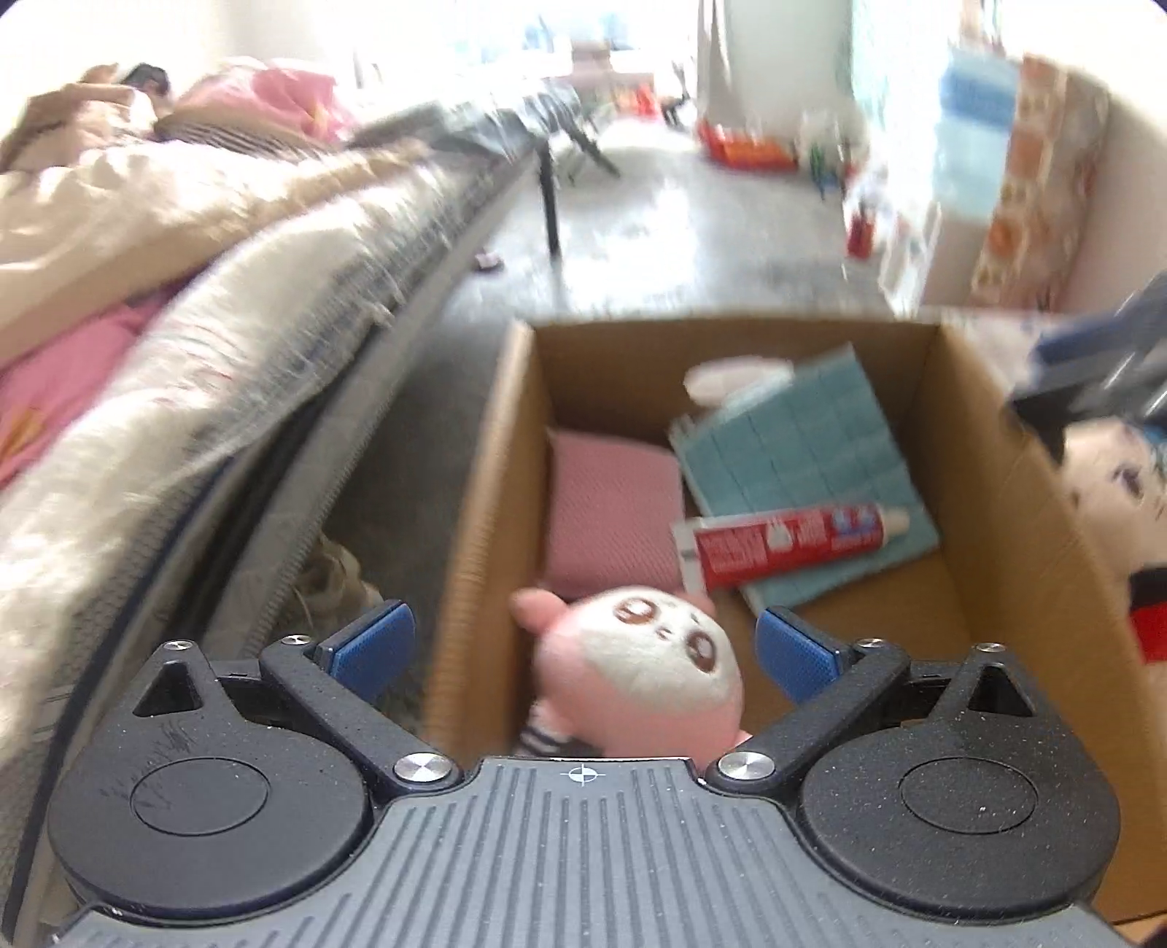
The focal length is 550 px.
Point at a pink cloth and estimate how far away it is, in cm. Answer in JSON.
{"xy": [613, 511], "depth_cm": 30.5}
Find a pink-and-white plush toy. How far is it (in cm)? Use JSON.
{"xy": [642, 664], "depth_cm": 20.1}
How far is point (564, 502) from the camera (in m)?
0.305
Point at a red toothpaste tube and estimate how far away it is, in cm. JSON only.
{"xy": [788, 548], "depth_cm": 28.5}
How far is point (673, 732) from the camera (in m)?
0.194
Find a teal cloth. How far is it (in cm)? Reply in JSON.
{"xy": [796, 453], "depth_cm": 32.7}
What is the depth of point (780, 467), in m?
0.330
